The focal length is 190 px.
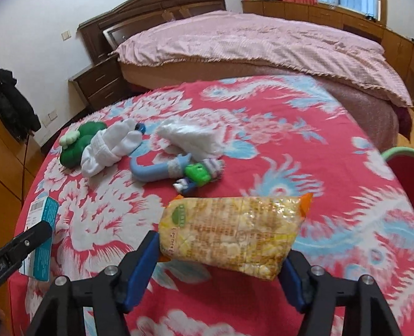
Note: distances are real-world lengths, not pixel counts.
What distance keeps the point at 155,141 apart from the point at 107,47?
193.4cm

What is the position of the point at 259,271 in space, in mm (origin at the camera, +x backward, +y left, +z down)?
(-79, -25, 50)

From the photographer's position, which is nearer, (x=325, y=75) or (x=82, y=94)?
(x=325, y=75)

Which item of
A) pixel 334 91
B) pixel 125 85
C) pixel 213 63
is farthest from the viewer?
pixel 125 85

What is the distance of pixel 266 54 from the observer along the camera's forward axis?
0.643 metres

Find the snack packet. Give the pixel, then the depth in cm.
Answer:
[230, 233], 9.4 cm

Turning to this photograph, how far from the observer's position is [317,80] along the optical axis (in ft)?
1.728

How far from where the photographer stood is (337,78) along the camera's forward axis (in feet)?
1.566

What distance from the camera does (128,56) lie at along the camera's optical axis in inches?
48.26

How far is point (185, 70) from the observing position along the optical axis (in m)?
0.923

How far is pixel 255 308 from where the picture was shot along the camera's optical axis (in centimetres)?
10.0

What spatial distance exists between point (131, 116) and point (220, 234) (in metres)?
0.278

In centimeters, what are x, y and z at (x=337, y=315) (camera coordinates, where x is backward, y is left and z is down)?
(-7.9, -9.3, 10.2)

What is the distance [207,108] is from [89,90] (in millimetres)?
1537

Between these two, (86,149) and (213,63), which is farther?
(213,63)

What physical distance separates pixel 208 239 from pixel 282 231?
1.57 inches

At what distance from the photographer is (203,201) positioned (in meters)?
0.111

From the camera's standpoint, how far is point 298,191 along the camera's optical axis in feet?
0.502
